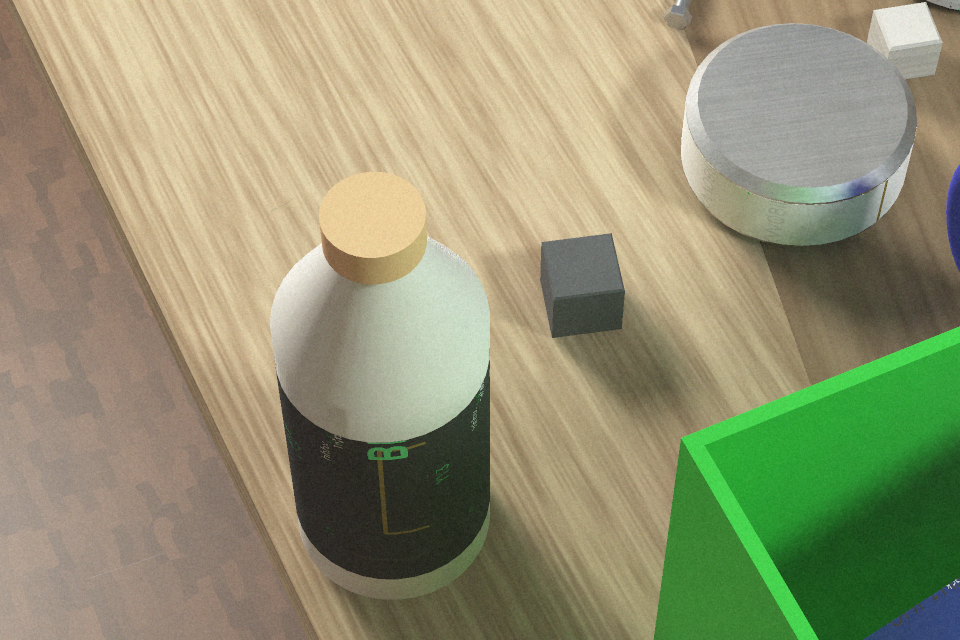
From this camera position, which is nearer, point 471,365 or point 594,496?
point 471,365

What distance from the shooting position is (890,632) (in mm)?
547

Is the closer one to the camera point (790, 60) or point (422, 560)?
point (422, 560)

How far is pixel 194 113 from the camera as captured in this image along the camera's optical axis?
88.1cm

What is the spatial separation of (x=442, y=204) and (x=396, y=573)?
167mm

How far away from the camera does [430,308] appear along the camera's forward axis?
0.657 m

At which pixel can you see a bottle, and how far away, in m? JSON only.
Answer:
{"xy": [385, 394], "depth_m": 0.662}

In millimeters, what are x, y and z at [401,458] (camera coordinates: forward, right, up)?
(688, -24, -42)

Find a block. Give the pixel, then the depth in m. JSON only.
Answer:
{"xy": [907, 38], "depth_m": 0.873}

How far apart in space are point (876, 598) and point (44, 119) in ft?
4.615

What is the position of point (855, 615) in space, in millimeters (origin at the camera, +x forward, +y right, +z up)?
(677, 111, -88)

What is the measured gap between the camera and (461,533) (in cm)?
74.7

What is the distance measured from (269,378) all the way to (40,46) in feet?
0.603

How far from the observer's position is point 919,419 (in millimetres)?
585

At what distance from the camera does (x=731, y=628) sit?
22.08 inches

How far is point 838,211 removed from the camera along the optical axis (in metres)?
0.824

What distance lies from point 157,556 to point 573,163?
0.939 m

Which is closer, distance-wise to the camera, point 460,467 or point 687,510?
point 687,510

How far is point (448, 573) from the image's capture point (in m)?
0.762
